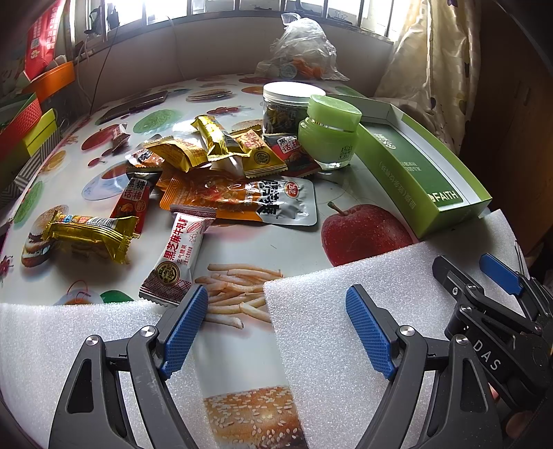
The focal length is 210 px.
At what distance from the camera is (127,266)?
12.6 cm

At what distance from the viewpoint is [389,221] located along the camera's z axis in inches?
6.50

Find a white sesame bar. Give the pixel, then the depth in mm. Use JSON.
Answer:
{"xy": [178, 256], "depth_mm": 115}

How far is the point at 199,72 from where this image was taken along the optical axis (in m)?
0.47

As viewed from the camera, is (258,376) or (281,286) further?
(281,286)

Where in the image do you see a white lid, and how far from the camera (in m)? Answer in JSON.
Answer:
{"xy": [293, 90], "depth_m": 0.191}

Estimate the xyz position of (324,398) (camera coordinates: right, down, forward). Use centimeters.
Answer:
(2.6, 8.6, 8.3)

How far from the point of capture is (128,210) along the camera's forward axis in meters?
0.14

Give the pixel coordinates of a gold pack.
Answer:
(86, 235)

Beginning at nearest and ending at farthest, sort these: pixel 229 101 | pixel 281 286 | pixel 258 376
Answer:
pixel 258 376 → pixel 281 286 → pixel 229 101

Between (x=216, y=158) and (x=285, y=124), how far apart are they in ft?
0.31

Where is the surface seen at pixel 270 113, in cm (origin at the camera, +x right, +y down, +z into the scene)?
(-0.5, -13.1, 21.0)

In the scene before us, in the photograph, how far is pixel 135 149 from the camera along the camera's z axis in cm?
20.6

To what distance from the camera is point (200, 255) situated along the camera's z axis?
0.14 m

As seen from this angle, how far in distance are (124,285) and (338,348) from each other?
14.2 centimetres

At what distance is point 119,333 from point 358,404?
0.14 m

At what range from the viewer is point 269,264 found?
136mm

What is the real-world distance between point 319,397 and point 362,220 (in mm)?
134

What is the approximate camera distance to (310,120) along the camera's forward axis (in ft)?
0.56

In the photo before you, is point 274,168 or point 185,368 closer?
point 185,368

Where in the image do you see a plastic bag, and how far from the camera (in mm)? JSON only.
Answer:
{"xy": [301, 52], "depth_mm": 392}

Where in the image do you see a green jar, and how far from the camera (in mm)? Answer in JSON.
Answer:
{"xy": [328, 135], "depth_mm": 167}
